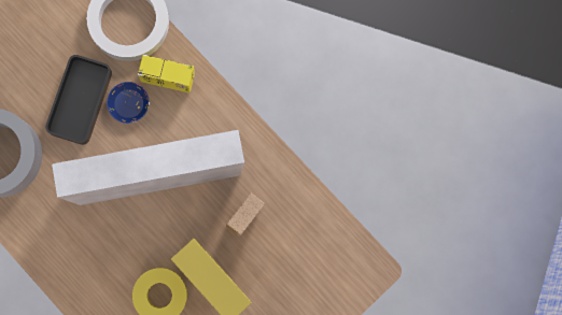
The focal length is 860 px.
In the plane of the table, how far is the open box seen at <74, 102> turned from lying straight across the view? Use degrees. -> about 73°
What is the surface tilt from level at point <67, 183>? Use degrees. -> about 0°
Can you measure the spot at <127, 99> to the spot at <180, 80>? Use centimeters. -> about 8.7 cm
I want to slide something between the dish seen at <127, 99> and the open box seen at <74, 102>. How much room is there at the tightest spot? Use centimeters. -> about 0.6 cm
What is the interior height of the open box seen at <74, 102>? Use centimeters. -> about 1.7 cm
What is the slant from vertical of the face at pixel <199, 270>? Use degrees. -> about 90°
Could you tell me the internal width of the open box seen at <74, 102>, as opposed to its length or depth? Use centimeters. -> about 5.1 cm
